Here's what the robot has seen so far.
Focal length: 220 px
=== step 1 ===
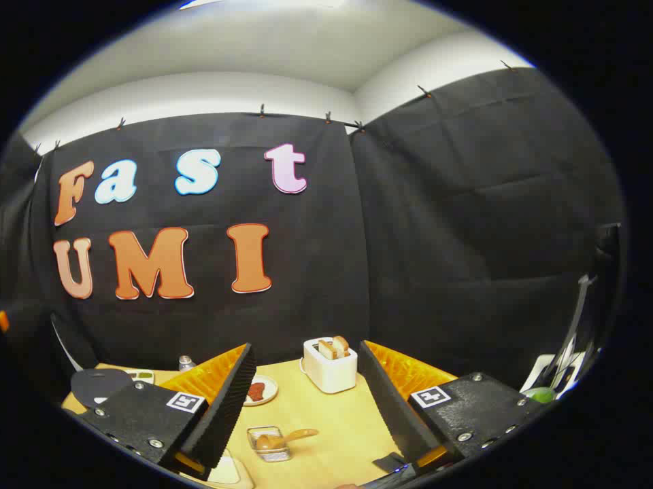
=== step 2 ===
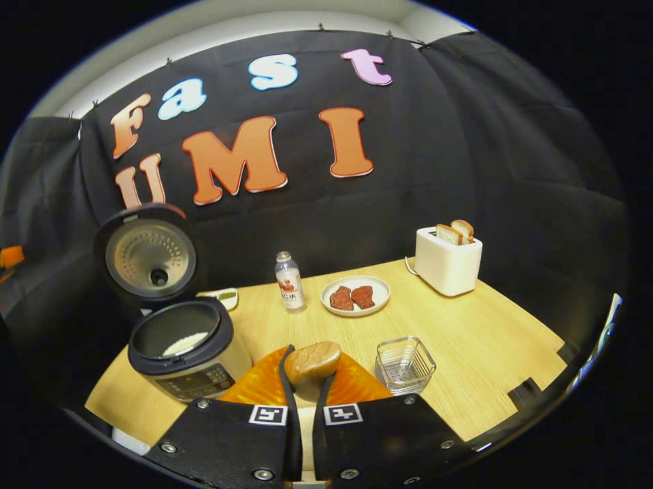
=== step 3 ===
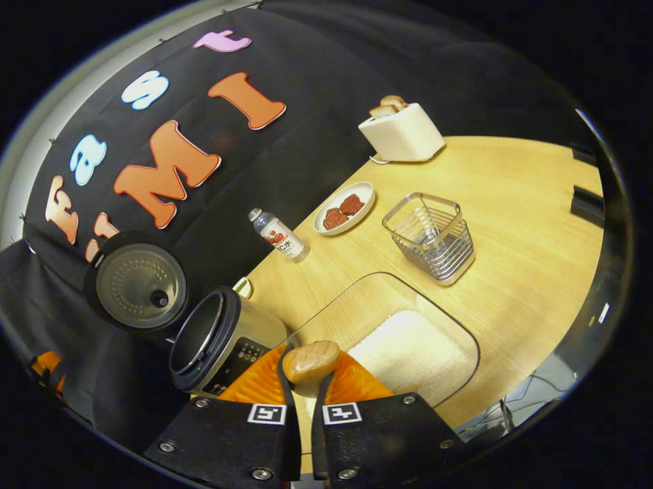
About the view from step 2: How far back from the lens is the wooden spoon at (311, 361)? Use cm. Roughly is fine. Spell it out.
ten centimetres
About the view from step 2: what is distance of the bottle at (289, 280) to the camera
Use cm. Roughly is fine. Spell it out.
fifty-six centimetres
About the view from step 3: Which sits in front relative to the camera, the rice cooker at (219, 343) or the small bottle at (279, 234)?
the rice cooker
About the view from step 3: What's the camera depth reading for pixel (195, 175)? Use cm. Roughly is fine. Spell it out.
sixty-three centimetres
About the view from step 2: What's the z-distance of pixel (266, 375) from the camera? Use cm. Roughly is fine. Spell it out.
nine centimetres
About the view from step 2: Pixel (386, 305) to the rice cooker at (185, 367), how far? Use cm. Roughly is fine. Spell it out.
fifty centimetres
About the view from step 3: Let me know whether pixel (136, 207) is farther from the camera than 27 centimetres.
yes
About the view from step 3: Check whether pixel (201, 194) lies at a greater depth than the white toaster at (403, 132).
yes
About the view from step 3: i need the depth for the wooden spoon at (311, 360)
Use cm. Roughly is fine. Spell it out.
ten centimetres
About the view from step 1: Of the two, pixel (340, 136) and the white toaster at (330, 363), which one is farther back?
pixel (340, 136)
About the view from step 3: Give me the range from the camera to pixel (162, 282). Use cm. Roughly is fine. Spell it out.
thirty-five centimetres
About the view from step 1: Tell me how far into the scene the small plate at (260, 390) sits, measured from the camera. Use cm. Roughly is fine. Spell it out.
fifty-five centimetres
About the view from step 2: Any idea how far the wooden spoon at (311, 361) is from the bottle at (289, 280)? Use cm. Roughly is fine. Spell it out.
forty-seven centimetres
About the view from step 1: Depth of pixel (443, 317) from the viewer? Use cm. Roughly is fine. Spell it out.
seventy-two centimetres
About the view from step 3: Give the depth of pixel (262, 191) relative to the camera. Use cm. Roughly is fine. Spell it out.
seventy-four centimetres
